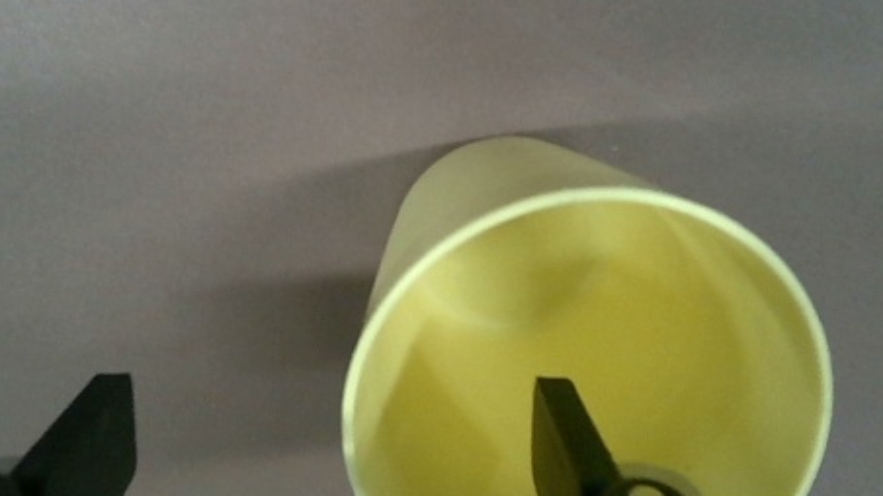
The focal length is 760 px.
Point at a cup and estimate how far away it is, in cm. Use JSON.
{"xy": [536, 262], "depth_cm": 19.5}
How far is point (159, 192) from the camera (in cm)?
19.4
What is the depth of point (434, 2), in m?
0.182
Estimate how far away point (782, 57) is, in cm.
18.5
